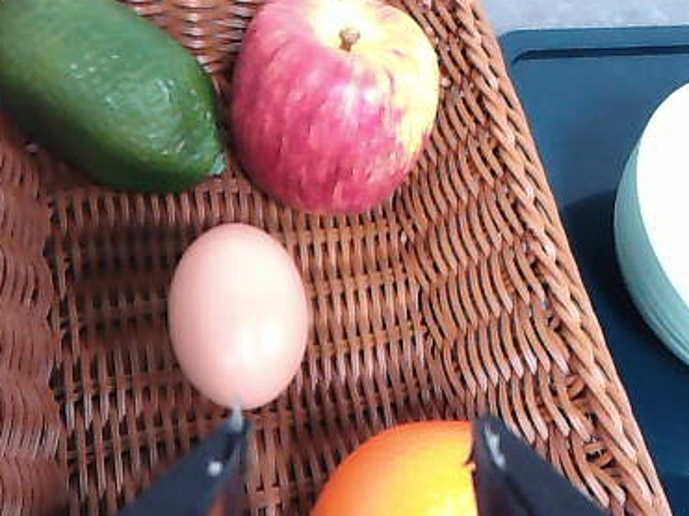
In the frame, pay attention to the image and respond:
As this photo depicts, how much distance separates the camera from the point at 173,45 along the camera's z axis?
27.6cm

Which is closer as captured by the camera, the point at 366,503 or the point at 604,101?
the point at 366,503

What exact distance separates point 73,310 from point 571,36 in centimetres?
26.2

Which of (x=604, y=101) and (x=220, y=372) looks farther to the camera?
(x=604, y=101)

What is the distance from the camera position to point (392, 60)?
0.882ft

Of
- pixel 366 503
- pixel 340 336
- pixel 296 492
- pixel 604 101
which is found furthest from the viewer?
pixel 604 101

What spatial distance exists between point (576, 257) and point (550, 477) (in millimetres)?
262

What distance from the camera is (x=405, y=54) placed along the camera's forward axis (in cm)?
27.3

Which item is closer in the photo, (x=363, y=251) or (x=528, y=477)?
(x=528, y=477)

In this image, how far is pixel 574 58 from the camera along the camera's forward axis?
0.402m

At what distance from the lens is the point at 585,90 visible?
396mm

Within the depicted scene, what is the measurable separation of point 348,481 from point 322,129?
10.7 cm

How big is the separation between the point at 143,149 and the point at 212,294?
0.053m

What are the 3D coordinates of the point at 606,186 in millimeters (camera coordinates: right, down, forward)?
(118, -32, 376)

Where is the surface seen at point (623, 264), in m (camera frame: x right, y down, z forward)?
(0.107, 0.002, 0.322)

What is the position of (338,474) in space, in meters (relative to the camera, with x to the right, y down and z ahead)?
(-0.002, 0.061, 0.241)

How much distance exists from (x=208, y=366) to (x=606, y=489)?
12.5 cm

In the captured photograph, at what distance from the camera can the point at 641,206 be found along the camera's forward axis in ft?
0.983

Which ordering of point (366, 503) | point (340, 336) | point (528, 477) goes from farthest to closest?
1. point (340, 336)
2. point (366, 503)
3. point (528, 477)

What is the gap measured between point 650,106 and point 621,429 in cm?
20.4

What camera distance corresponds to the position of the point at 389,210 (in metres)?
0.328

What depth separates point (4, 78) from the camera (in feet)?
0.875

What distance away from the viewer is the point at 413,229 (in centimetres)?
32.3
